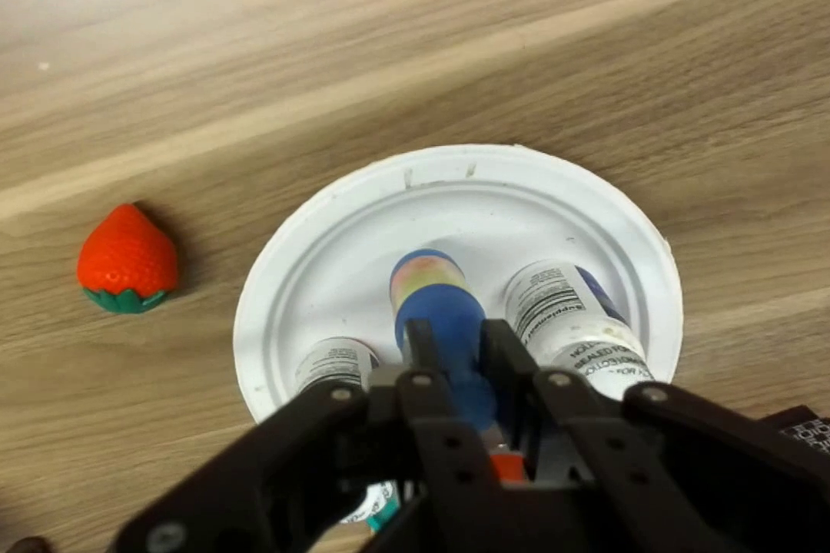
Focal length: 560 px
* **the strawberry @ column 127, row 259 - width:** 43 mm
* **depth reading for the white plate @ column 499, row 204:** 256 mm
